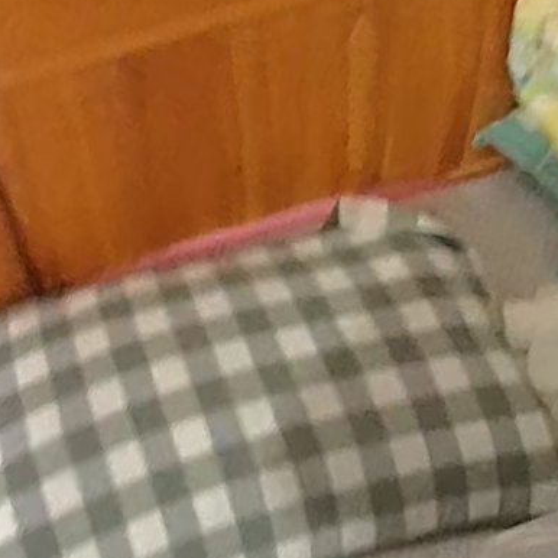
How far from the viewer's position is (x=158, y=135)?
3.490ft

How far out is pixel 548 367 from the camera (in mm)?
1078

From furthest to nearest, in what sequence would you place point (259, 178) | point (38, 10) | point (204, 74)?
point (259, 178) → point (204, 74) → point (38, 10)

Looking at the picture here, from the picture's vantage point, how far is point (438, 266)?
104.1cm

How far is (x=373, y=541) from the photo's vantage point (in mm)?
901

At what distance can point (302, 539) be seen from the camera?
878 mm

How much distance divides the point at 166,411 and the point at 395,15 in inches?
23.27

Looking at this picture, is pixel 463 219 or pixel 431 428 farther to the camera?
pixel 463 219

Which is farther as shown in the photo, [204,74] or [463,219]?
[463,219]

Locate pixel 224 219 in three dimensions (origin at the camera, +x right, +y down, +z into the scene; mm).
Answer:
(-75, -82, 1170)

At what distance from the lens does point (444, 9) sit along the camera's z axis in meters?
1.140

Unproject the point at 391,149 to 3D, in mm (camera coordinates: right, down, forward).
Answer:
(157, -183, 1235)

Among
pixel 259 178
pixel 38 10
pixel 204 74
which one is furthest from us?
pixel 259 178

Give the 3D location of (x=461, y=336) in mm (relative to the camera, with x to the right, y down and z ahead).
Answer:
(206, 66, 980)

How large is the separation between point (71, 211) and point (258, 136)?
0.263 m

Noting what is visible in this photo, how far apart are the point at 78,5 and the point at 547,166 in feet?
2.242

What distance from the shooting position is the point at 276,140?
3.755 ft

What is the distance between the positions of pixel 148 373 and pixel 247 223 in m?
0.320

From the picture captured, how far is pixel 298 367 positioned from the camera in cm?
93.0

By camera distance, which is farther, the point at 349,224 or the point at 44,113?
the point at 349,224

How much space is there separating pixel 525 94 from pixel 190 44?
0.478m

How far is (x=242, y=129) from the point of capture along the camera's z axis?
111.0 cm

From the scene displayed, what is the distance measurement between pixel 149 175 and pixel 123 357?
274 mm
